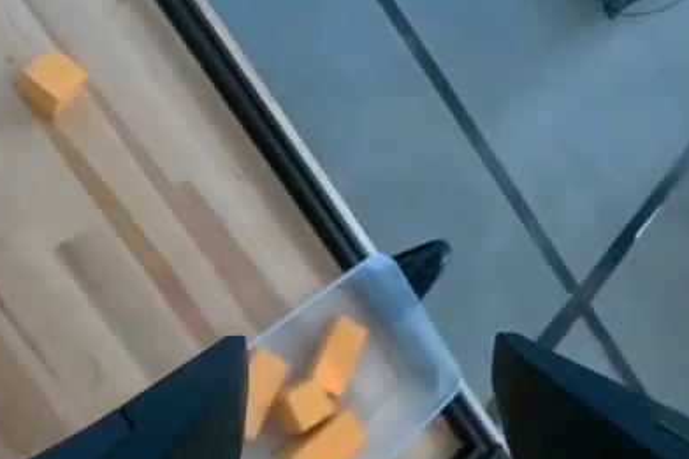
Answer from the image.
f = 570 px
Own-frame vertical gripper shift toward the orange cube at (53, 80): up
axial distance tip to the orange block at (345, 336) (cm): 31.9
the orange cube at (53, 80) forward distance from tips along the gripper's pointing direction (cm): 30.7
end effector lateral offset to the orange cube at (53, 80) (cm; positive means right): -19.4
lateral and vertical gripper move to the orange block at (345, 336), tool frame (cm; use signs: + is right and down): 0.7, 16.5
